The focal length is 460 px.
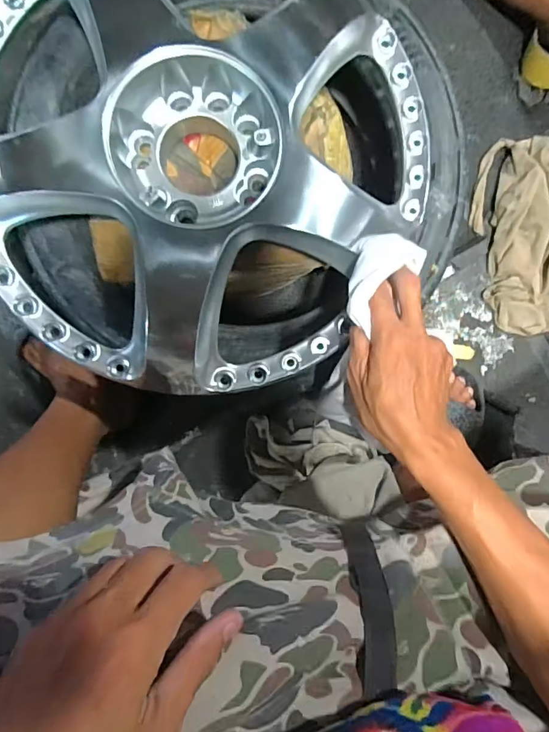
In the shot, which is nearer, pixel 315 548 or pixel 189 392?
pixel 315 548

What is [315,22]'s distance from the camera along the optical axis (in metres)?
0.41

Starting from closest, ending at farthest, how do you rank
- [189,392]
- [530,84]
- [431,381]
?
[431,381]
[189,392]
[530,84]

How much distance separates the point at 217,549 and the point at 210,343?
172 millimetres

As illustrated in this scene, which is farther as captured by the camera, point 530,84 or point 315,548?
point 530,84

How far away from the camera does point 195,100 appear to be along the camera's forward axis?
42.7 centimetres

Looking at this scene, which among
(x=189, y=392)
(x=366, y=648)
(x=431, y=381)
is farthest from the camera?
(x=189, y=392)

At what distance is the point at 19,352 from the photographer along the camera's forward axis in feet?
2.00

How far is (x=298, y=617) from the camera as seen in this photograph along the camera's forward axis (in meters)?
0.31

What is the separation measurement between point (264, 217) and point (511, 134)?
0.49 m

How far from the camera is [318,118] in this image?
457 millimetres

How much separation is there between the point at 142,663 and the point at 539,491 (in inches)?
13.56

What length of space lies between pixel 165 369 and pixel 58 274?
15.5 cm

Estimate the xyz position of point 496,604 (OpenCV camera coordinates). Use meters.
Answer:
(0.162, 0.173, 0.337)

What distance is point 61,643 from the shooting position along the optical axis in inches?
8.48

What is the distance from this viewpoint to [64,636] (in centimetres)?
21.7

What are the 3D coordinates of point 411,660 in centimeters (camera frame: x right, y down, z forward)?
(9.5, 20.4, 32.4)

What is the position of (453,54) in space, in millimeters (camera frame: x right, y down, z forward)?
(263, -457, 656)

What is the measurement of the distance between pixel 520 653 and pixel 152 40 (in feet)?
1.81

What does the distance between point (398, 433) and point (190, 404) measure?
384 millimetres

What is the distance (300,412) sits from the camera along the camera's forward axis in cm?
68.8

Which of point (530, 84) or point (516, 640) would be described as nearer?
point (516, 640)

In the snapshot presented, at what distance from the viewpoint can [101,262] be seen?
1.571ft
